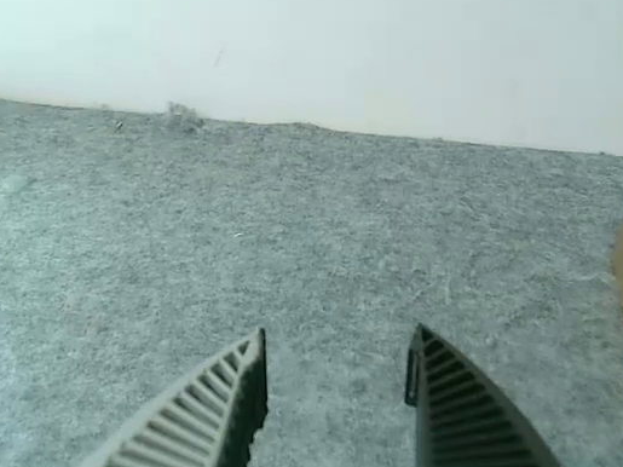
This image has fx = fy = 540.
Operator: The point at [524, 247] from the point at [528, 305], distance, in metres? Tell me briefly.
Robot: It's about 0.052 metres.
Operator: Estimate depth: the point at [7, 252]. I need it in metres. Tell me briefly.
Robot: About 0.328 metres.
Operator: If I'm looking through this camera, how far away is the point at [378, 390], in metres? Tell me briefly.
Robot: 0.252 metres.
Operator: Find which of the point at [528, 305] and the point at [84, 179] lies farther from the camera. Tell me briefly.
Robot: The point at [84, 179], I'd say.
